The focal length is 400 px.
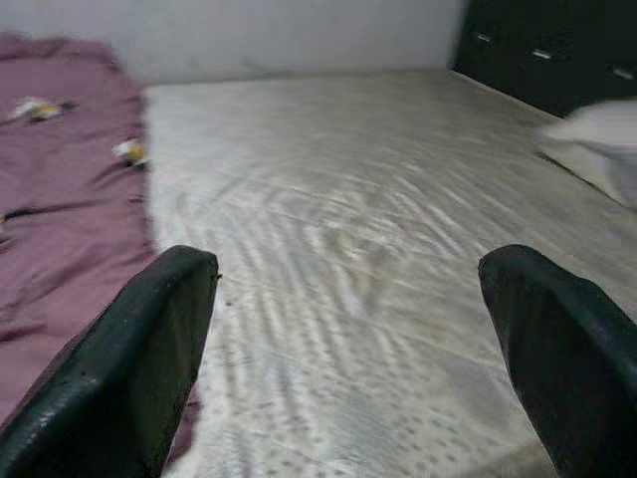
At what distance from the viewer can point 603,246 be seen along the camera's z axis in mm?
731

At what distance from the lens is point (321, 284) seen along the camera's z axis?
23.84 inches

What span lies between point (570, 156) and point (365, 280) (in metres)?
0.663

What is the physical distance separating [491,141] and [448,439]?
0.855m

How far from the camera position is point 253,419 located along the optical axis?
1.430 feet

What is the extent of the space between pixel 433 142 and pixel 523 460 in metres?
0.781

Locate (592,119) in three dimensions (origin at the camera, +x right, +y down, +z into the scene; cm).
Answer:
(62.7, -26.5, 93.1)

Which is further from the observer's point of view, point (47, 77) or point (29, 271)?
point (47, 77)

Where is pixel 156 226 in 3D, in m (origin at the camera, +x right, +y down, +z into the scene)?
(-0.279, -0.015, 0.688)

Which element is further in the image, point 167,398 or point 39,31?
point 39,31

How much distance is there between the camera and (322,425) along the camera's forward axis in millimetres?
436

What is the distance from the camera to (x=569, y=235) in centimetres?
74.9

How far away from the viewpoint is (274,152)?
3.056 ft

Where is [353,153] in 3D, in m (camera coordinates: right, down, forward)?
(0.079, -0.192, 0.958)

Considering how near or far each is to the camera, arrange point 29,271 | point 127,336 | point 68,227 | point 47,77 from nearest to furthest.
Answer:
1. point 127,336
2. point 29,271
3. point 68,227
4. point 47,77

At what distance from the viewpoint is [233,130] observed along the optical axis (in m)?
1.017

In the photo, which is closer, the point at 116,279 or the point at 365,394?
the point at 365,394

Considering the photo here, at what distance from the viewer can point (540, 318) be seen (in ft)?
0.257

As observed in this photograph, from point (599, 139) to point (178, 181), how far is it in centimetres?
90.7

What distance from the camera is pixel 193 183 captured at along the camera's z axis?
31.76 inches

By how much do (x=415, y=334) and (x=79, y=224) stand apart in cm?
53.6

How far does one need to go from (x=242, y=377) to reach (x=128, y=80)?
3.145ft

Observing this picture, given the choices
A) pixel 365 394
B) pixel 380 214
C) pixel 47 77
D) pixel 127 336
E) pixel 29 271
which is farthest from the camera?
pixel 47 77
